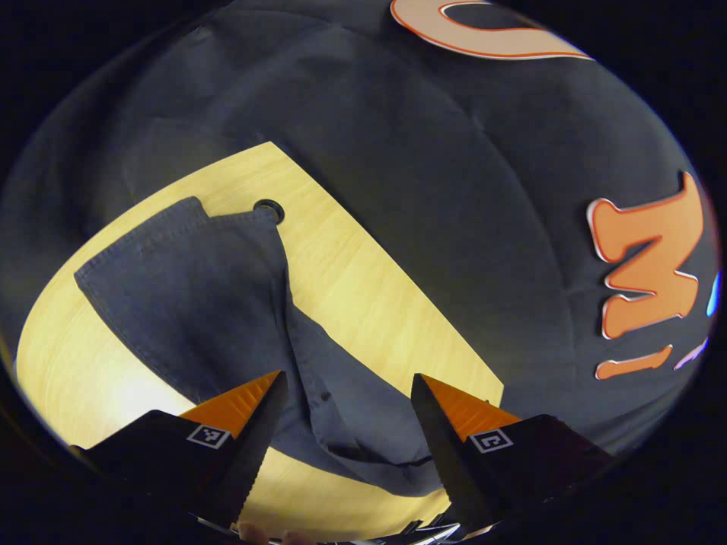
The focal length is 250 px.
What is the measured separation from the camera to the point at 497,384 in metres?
0.746

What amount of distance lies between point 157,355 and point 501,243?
0.546 m

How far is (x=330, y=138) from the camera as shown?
0.402 meters

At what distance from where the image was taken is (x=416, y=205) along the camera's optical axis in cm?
42.0

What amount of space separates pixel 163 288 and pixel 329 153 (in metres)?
0.402

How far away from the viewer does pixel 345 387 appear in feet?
1.163

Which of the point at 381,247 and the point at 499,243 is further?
the point at 381,247

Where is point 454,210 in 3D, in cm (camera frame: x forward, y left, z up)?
(38.4, -15.5, 12.0)

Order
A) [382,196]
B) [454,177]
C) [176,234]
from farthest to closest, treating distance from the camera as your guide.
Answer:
[382,196]
[454,177]
[176,234]

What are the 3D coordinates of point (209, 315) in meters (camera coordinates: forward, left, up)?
(0.262, 0.195, -0.062)

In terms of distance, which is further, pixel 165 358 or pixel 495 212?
pixel 495 212

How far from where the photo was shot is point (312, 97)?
341mm

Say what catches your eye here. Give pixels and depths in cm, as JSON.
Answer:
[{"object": "wooden desk", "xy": [360, 287], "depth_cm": 47.3}, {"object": "jeans", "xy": [200, 302], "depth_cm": 25.9}]

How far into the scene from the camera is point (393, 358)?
45.2cm

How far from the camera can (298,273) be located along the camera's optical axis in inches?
15.41

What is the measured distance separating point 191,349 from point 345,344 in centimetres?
24.6

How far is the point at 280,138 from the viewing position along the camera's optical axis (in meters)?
0.449

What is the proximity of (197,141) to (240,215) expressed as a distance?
378mm
